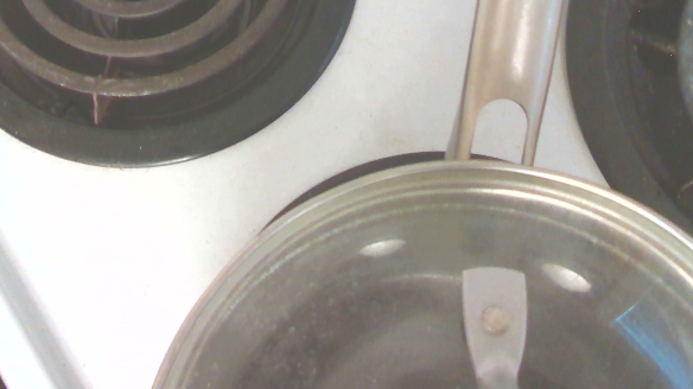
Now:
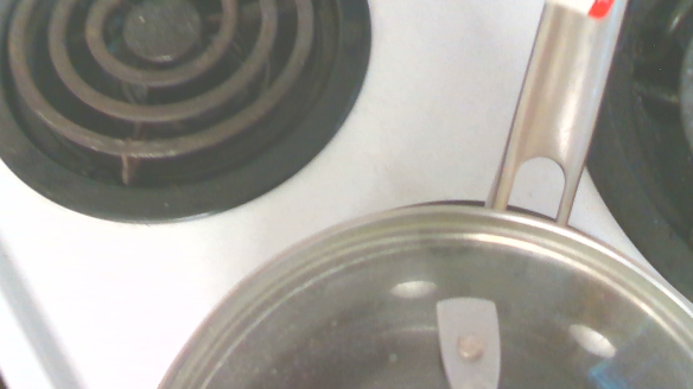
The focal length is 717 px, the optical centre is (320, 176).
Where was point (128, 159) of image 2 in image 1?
[99, 98]
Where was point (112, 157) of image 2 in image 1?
[81, 94]
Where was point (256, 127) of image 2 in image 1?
[236, 67]
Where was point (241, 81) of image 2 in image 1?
[220, 16]
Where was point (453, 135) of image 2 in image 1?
[442, 81]
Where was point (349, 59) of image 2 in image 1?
out of view
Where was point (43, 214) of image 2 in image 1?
[9, 153]
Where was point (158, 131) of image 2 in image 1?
[131, 67]
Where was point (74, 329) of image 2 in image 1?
[45, 274]
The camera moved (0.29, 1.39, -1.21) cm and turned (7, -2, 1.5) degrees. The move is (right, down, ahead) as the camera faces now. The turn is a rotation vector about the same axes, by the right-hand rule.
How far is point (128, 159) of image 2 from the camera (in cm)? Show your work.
Same point in image 1: (99, 98)
Lens distortion: small
With the camera's turn undone = (99, 98) rotated by (-7, 2, -1.5) degrees = (126, 192)
Disparity in y = 192 - 159 = 33 px
Pixels from centre = 192 - 176 = 16 px
Depth = (focal length × move down - pixels from centre × move ahead) / disparity = (717 × 1.39 - 16 × (-1.21)) / 33 = (996.63 - (-19.36)) / 33 = 1015.99 / 33 = 30.8 cm
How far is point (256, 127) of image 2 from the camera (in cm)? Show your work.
Same point in image 1: (236, 67)
Lens distortion: small
With the camera's turn undone = (236, 67) rotated by (-7, 2, -1.5) degrees = (260, 158)
Disparity in y = 158 - 127 = 31 px
Pixels from centre = 158 - 176 = -18 px
Depth = (focal length × move down - pixels from centre × move ahead) / disparity = (717 × 1.39 - (-18) × (-1.21)) / 31 = (996.63 - 21.78) / 31 = 974.85 / 31 = 31.4 cm
